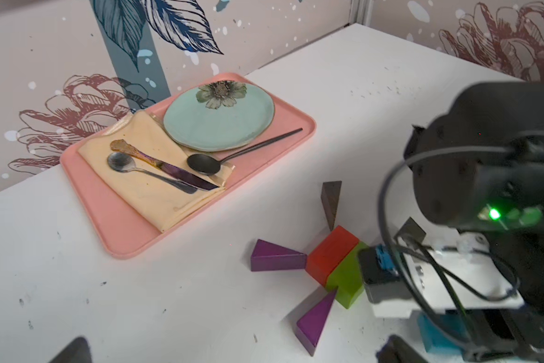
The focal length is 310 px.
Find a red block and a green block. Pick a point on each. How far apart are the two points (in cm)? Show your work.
Red block: at (339, 244), depth ≈ 35.7 cm
Green block: at (345, 279), depth ≈ 32.9 cm
Gap in the image plane ≈ 2.8 cm
Depth gap = 35.7 - 32.9 = 2.8 cm
Distance = √(gap in the image plane² + depth gap²) = √(2.8² + 2.8²) = 4.0 cm
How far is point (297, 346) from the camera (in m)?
0.316
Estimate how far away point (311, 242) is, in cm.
39.7
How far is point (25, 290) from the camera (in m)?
0.385
